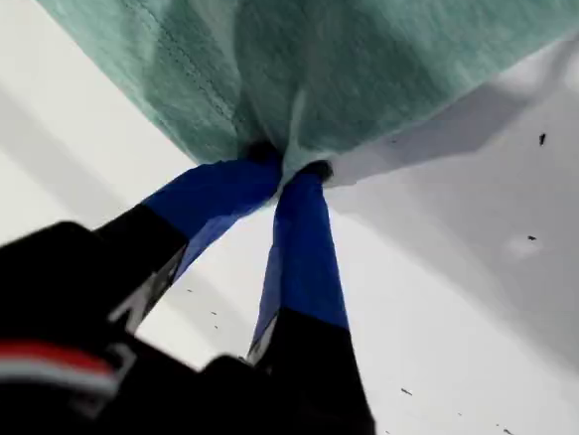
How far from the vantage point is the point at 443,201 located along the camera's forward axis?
5.59 inches

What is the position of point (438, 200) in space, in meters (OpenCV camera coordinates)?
(0.043, -0.005, 0.143)

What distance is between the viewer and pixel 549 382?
0.167 meters

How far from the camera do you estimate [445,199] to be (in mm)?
142

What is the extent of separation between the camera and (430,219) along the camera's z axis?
0.147 m

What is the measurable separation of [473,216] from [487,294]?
0.098 feet

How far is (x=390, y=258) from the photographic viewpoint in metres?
0.162

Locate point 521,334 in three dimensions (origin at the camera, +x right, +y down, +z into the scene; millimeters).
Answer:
(75, 37, 159)

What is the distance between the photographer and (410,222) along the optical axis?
151 mm

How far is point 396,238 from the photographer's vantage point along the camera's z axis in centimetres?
15.7

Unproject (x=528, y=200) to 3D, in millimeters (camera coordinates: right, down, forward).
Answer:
(64, -5, 132)

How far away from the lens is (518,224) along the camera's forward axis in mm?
137

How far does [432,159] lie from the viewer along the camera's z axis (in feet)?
0.447
